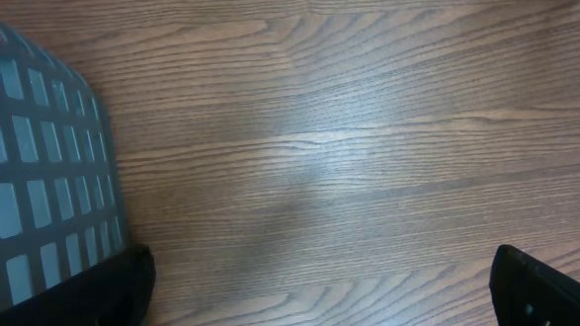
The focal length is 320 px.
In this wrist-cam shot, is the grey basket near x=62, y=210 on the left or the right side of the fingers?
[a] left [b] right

a

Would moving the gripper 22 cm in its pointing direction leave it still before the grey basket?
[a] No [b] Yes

a

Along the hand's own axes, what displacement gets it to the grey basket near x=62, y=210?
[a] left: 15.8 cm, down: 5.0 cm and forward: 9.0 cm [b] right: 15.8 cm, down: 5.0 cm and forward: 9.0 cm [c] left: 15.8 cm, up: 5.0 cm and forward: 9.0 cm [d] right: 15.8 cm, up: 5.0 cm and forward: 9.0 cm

a

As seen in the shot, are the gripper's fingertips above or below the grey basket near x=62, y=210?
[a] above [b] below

b

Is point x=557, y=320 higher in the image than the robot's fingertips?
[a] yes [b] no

b

